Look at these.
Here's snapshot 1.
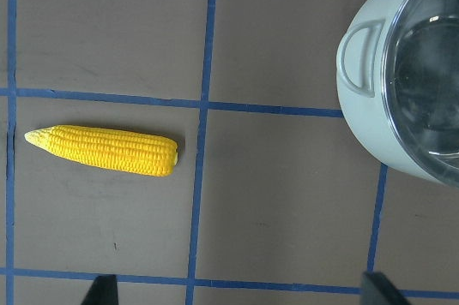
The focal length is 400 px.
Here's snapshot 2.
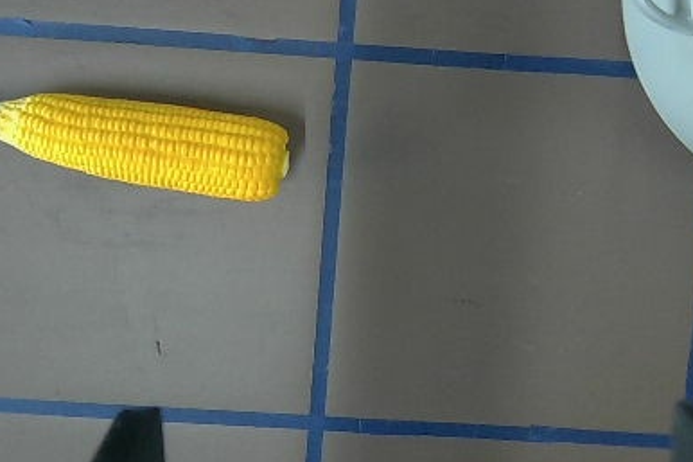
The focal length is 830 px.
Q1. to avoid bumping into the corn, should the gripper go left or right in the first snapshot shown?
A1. right

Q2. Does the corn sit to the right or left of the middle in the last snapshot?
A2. left

